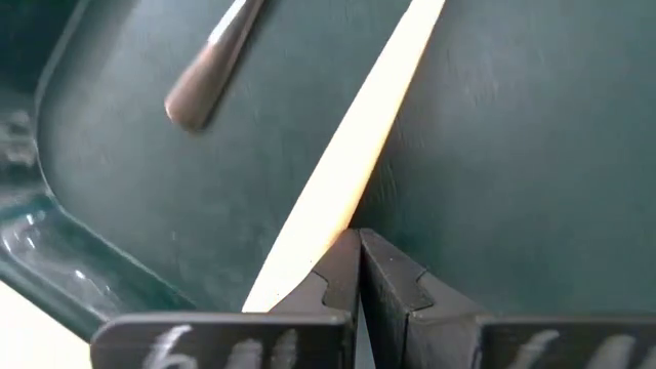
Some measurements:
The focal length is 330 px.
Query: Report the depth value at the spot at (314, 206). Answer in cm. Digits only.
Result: 11.2
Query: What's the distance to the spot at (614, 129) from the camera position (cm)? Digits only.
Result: 10.9
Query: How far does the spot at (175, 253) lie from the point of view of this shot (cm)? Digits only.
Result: 12.6
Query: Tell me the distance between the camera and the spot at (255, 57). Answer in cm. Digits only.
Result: 12.3
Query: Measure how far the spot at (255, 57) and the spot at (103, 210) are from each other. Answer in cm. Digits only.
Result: 8.4
